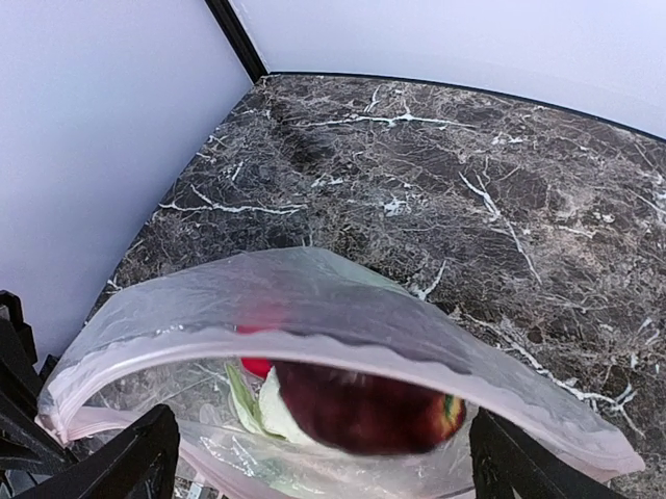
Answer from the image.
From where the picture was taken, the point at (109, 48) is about 18 inches away.
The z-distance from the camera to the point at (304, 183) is 19 inches.
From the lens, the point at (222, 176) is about 22 inches away.
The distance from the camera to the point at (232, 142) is 23 inches.
